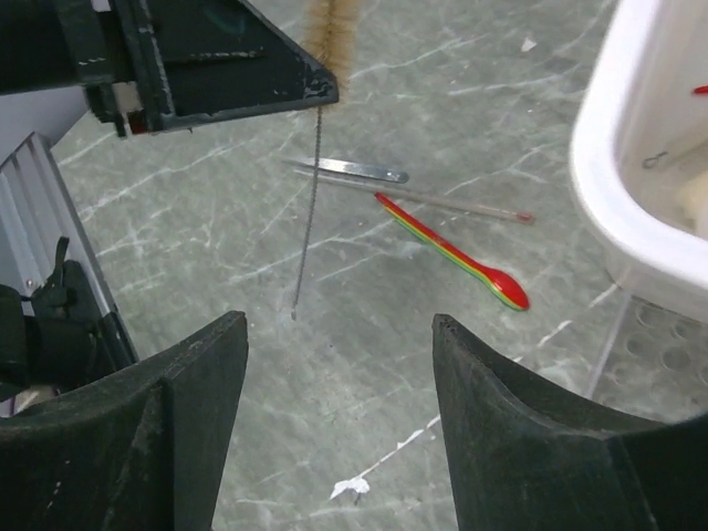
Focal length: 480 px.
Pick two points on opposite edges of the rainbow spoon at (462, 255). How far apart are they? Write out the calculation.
Real size ≈ 14.5 cm
Opposite edges: (379, 192), (529, 306)
Size in pixels = sqrt((529 - 379)^2 + (306 - 192)^2) = 188 px
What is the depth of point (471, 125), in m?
0.374
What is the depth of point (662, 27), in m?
0.179
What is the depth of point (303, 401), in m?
0.377
